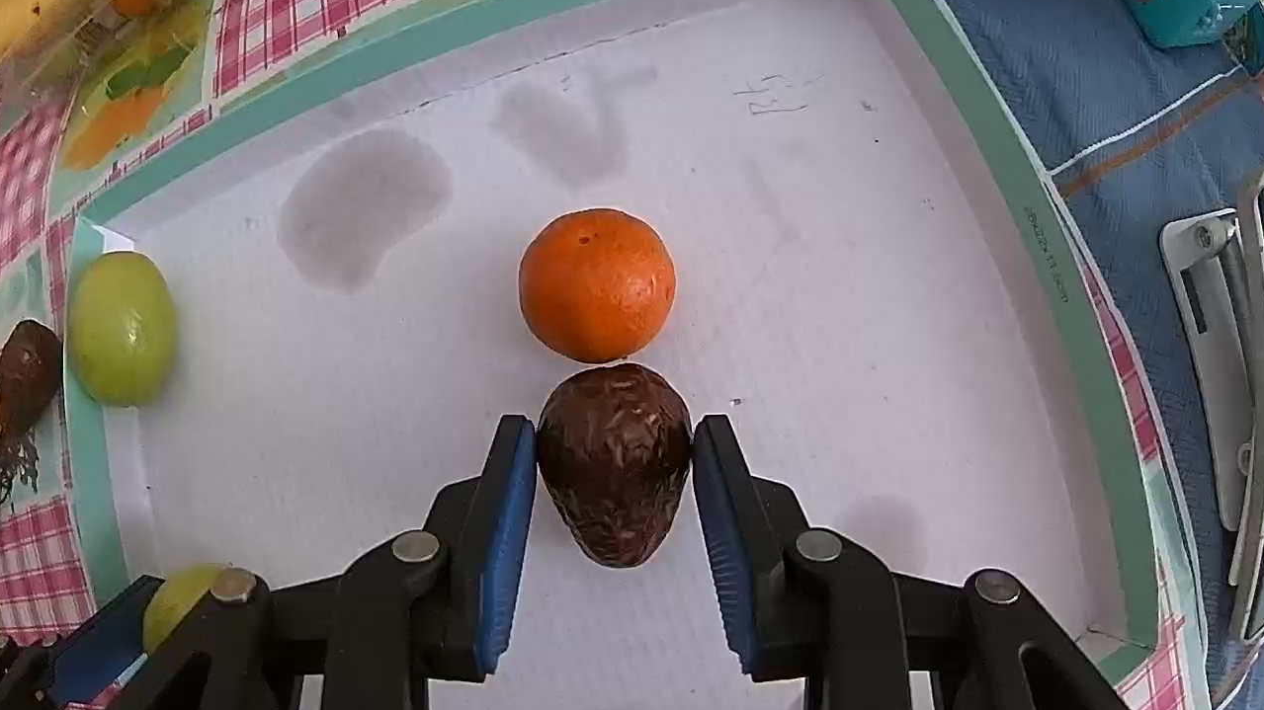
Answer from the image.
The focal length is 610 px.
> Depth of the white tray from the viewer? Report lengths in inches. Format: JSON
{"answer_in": 5.8}
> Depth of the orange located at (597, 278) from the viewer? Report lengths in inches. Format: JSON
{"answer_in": 5.0}
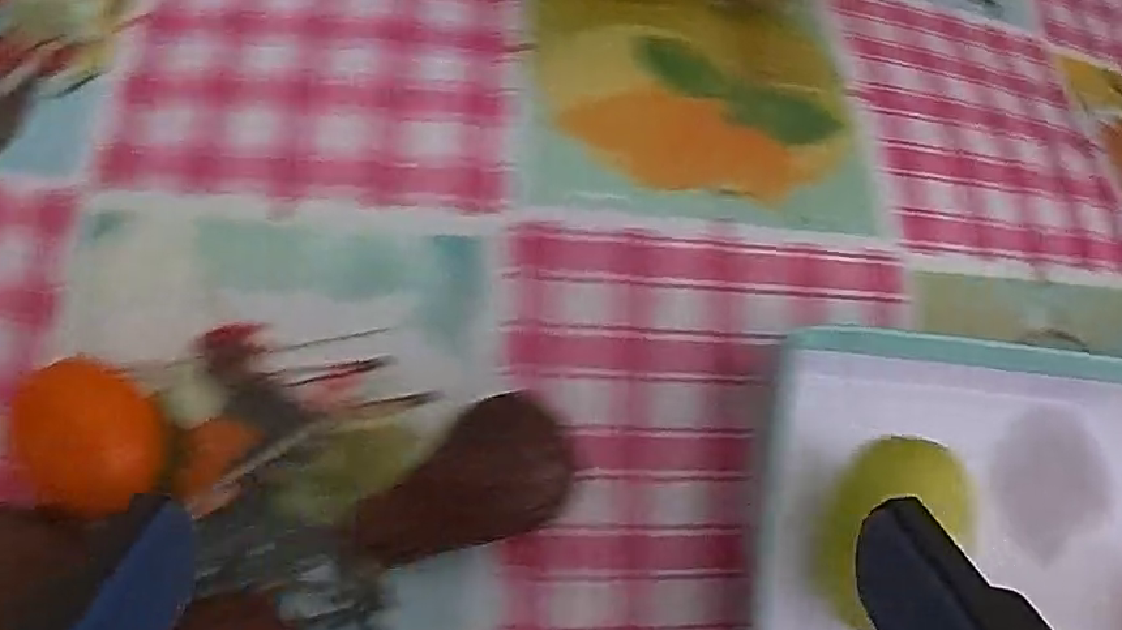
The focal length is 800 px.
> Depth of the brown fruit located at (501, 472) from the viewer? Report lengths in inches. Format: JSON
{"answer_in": 6.7}
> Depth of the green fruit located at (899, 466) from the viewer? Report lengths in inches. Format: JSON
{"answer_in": 6.6}
